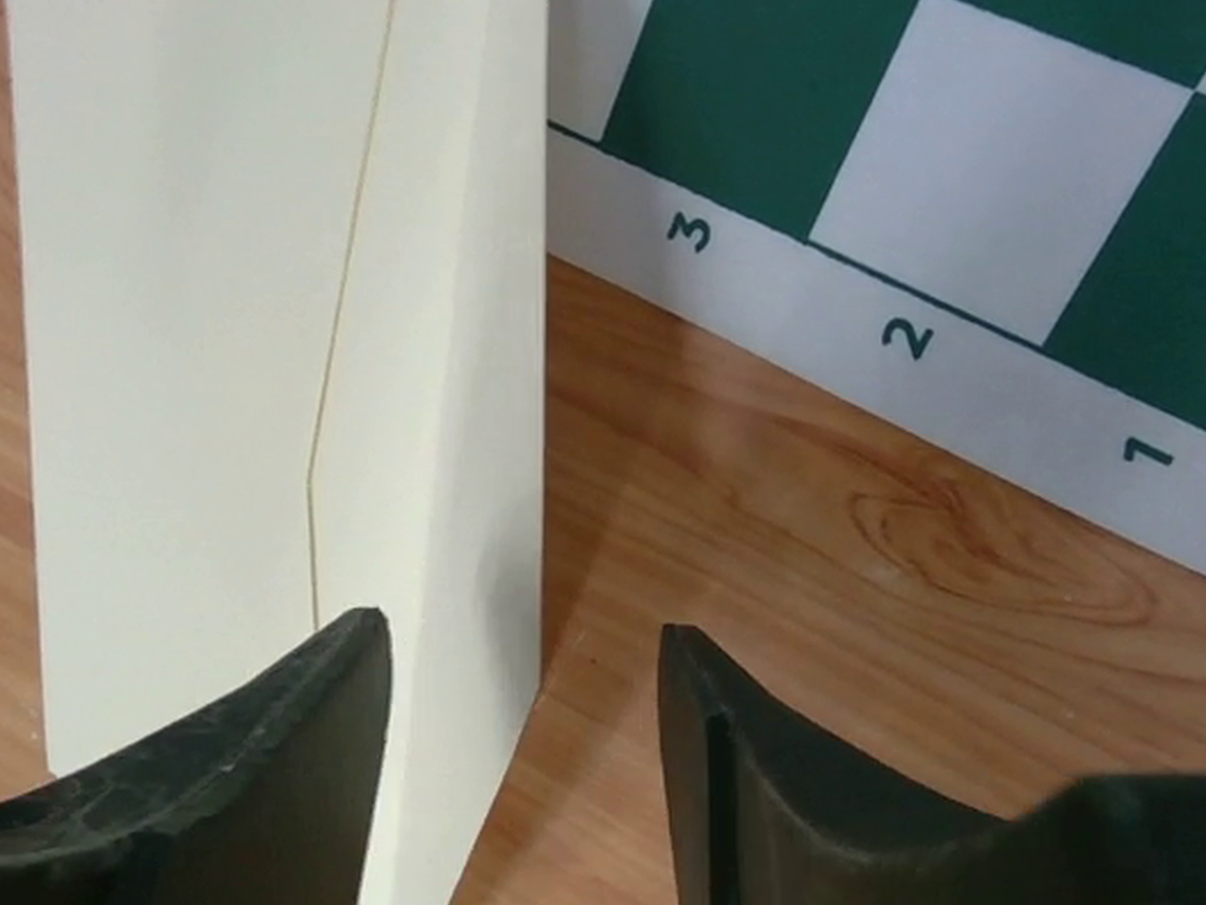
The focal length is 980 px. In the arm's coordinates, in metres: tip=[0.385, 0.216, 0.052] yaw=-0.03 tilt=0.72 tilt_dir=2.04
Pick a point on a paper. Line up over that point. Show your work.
Paper: pixel (1111, 218)
Spot straight below the gripper: (602, 567)
Offset right in the image ≈ 0.076 m
Offset up in the image ≈ 0.059 m
Image right, in the arm's axes = (cos(yaw), sin(yaw)) = (cos(-0.03), sin(-0.03)) = (1.000, -0.030)
Image up, in the arm's axes = (-sin(yaw), cos(yaw)) = (0.030, 1.000)
Move = offset right * image right + offset up * image up = 0.076 * (1.000, -0.030) + 0.059 * (0.030, 1.000) = (0.078, 0.057) m
Target = tip + move = (0.385, 0.216) + (0.078, 0.057) = (0.463, 0.273) m
Length of the move = sqrt(0.078^2 + 0.057^2) = 0.097 m
Lined up before moving (within 0.02 m)? 0.097 >= 0.02, so no
